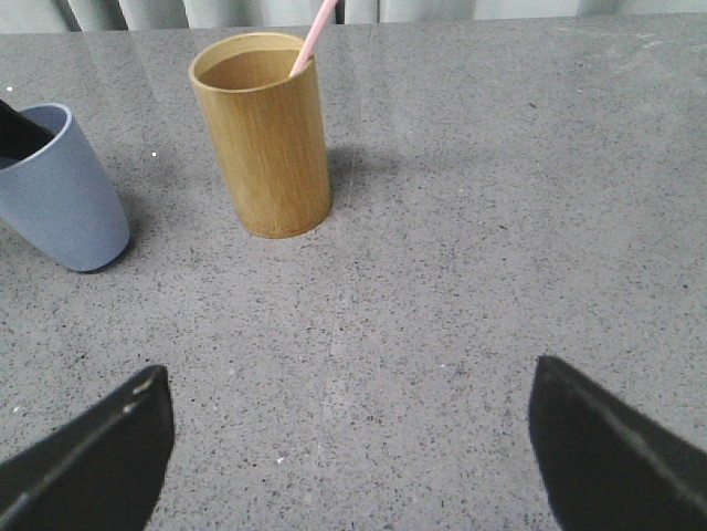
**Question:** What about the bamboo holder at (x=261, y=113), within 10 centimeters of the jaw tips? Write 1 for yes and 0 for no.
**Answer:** 0

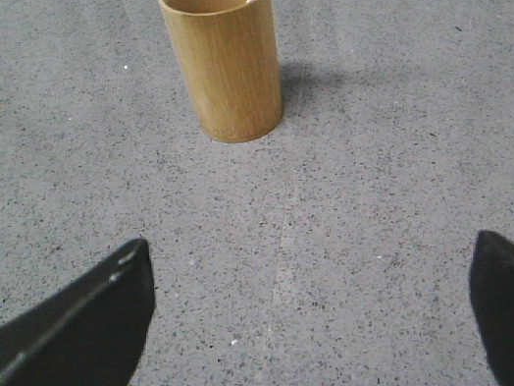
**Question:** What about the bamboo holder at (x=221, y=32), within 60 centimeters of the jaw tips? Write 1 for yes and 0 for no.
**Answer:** 1

